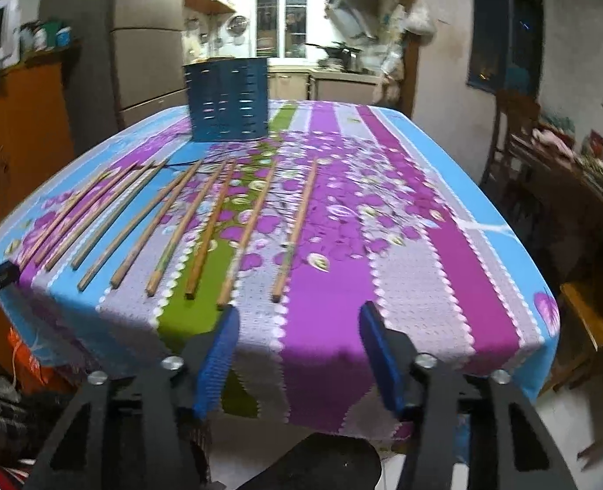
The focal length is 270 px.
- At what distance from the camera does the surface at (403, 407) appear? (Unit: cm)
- It's roughly 6.1 centimetres from the lens.
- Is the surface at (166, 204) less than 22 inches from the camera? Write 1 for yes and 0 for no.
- 1
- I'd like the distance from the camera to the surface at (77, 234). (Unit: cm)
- 21.8 centimetres, roughly.
